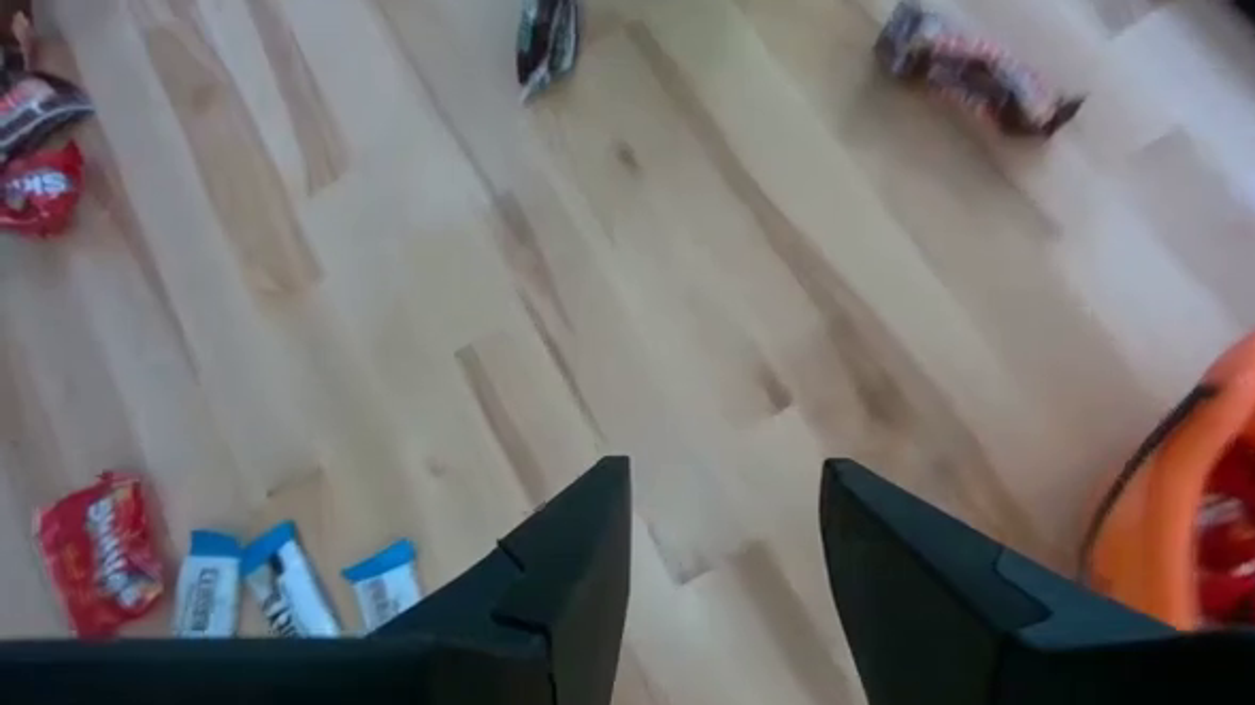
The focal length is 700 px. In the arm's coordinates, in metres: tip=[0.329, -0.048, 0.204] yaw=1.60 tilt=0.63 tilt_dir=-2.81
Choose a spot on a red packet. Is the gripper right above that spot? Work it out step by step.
Red packet: at (92, 531)
Going straight down, the gripper lands at: (803, 529)
Offset right in the image ≈ -0.353 m
Offset up in the image ≈ -0.001 m
Image right, in the arm's axes = (cos(yaw), sin(yaw)) = (cos(1.60), sin(1.60)) = (-0.029, 1.000)
Image up, in the arm's axes = (-sin(yaw), cos(yaw)) = (-1.000, -0.029)
Move = offset right · image right + offset up · image up = -0.353 · (-0.029, 1.000) + (-0.001) · (-1.000, -0.029) = (0.011, -0.353) m
Target = tip + move = (0.329, -0.048) + (0.011, -0.353) = (0.340, -0.401) m
Distance to move = √(0.011² + (-0.353)²) = 0.353 m
Lined up (within 0.02 m)? 0.353 ≥ 0.02, so no
